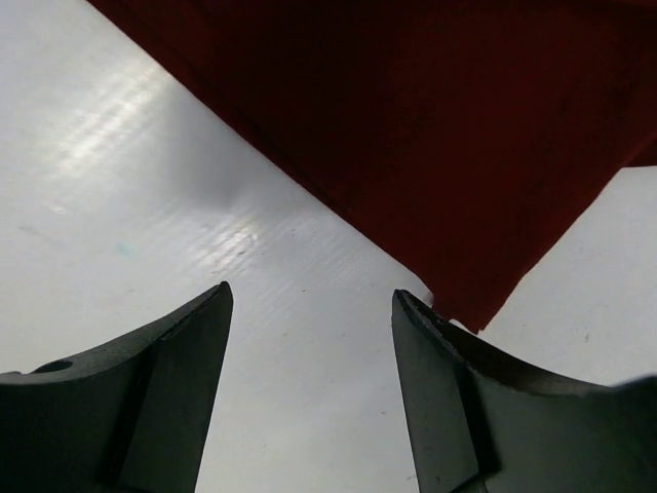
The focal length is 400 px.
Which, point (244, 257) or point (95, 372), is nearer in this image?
point (95, 372)

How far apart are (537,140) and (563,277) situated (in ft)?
0.322

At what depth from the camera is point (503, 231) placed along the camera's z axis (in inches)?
8.54

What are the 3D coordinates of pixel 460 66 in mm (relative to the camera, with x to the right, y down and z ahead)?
(59, -80, 175)

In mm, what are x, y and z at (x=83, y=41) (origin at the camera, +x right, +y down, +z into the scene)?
(-90, -77, 147)

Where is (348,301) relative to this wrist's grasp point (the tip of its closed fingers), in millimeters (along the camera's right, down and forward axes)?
(18, 11, 74)

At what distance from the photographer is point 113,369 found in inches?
2.85

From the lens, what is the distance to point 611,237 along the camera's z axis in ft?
0.787

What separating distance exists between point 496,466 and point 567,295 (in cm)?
23.0

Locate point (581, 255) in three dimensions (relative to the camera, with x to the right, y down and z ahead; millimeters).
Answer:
(154, 4, 241)

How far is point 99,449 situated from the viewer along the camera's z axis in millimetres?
66

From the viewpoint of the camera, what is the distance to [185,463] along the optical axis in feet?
0.342

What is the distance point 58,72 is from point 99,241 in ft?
0.233

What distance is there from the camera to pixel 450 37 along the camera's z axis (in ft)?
0.556

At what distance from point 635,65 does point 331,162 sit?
15.0 cm

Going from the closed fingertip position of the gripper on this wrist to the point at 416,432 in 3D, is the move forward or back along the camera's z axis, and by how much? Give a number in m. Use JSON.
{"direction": "back", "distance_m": 0.039}

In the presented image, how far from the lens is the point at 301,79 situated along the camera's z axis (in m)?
0.167

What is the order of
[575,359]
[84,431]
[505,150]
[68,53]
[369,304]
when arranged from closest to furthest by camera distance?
1. [84,431]
2. [68,53]
3. [505,150]
4. [369,304]
5. [575,359]

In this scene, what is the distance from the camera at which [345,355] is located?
24.2 centimetres

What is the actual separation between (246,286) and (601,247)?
212 millimetres

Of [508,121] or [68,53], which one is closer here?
[68,53]

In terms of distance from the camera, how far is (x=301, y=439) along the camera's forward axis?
268mm

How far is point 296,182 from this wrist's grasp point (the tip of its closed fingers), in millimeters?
62

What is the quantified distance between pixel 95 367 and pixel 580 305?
28.2 centimetres

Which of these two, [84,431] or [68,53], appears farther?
[68,53]

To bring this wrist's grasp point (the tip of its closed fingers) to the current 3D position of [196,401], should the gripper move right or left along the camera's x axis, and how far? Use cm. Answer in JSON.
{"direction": "left", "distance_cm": 3.1}

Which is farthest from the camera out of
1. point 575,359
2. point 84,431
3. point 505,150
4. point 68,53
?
point 575,359
